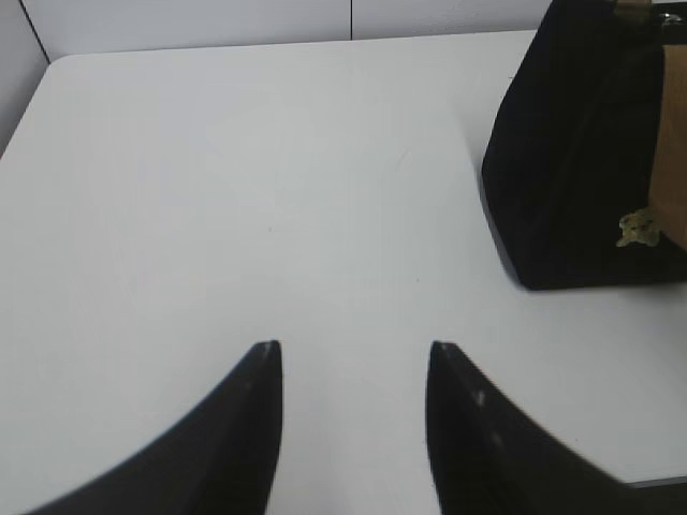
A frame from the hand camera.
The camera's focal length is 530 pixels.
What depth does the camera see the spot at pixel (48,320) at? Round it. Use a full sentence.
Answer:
Relative to the camera, the spot at pixel (48,320) sits at a depth of 35cm.
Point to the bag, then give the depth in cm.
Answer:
(569,161), 31cm
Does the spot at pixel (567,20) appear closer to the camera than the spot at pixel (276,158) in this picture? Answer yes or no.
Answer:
yes
